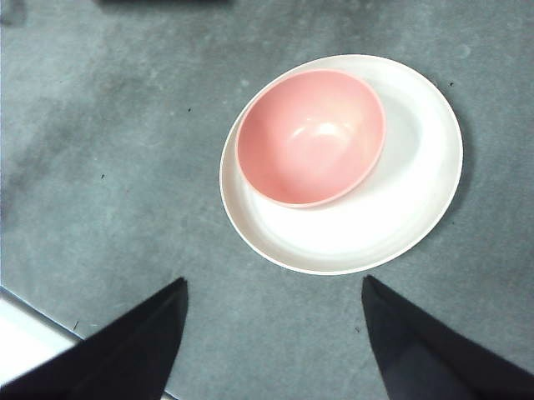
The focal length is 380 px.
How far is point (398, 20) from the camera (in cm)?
36.7
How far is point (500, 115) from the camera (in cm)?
30.5
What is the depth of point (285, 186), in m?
0.327
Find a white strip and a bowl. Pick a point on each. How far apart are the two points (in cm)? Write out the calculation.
White strip: pixel (25, 342), depth: about 37.0 cm
Bowl: pixel (310, 137), depth: about 35.3 cm
Gap across the image: about 34.3 cm
Depth gap = 37.0 - 35.3 = 1.7 cm
Straight-line distance = sqrt(gap across the image^2 + depth gap^2) = sqrt(34.3^2 + 1.7^2) = 34.3 cm
